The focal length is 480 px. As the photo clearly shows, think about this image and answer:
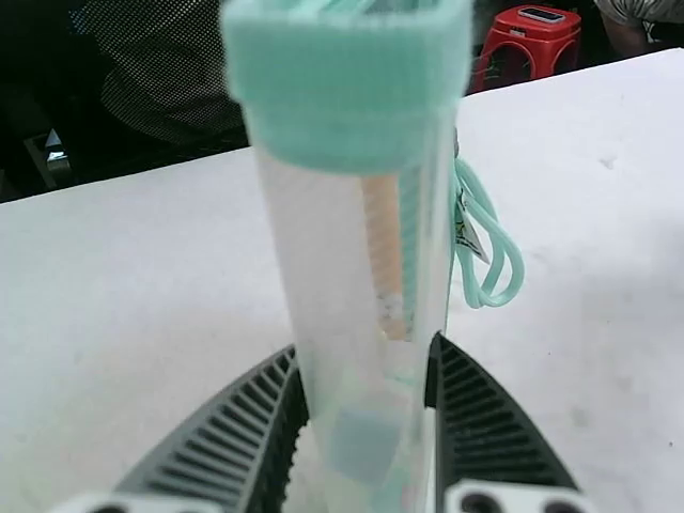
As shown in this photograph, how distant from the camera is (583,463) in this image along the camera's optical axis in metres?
0.20

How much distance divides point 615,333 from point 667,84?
309 mm

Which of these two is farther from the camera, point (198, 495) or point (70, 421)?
point (70, 421)

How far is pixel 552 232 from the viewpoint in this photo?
30.7 cm

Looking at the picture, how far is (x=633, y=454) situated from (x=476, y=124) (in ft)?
0.94

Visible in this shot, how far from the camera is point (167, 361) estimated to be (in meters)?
0.27

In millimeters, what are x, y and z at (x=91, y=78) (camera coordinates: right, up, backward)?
(-305, 220, -588)

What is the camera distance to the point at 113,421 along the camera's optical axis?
24.2 centimetres

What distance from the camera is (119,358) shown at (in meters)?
0.27

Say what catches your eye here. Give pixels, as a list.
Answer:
- small pale block [363,442]
- pouch [353,268]
- tan pencil-like stick [387,268]

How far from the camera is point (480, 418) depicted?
96 millimetres

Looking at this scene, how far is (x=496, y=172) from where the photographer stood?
0.36 meters

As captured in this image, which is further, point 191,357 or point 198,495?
point 191,357

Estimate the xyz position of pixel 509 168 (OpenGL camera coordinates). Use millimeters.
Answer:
(124, 69, -361)

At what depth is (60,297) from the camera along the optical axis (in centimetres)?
31.2

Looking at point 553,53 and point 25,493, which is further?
point 553,53

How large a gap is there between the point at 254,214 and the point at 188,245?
52 millimetres

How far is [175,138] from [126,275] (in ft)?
1.33
